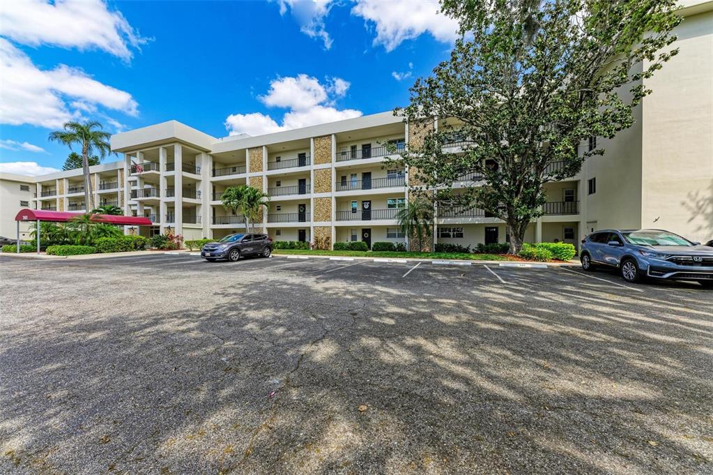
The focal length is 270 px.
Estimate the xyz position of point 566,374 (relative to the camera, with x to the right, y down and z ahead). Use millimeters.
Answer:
(2322, 1507, 2998)

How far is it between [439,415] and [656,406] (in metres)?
1.98

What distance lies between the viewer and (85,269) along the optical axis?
1213 cm

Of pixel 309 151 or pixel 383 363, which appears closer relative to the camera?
pixel 383 363

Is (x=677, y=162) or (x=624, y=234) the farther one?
(x=677, y=162)

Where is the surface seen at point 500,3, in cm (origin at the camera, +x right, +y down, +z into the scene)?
(709, -1147, 1335)

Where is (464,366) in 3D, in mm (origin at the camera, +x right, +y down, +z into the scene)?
(1260, 1504, 3170)

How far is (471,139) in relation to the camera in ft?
57.0

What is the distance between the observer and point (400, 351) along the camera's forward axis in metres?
3.59

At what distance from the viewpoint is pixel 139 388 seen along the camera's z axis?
2.73m

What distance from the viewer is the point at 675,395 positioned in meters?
2.60

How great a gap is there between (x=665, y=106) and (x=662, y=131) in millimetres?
1179

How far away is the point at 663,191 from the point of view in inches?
487

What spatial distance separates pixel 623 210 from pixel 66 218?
128 feet

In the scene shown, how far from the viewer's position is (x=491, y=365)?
10.5 feet

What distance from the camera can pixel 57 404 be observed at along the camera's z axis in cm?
248

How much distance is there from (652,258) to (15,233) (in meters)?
67.2

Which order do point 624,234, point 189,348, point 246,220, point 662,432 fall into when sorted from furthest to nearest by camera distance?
point 246,220 > point 624,234 > point 189,348 > point 662,432

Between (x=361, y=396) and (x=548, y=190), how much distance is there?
24083 millimetres

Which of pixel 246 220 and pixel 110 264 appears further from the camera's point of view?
pixel 246 220

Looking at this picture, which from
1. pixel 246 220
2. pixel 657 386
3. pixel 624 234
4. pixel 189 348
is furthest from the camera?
pixel 246 220

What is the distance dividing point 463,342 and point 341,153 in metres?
23.6

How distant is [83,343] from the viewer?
3.88 m
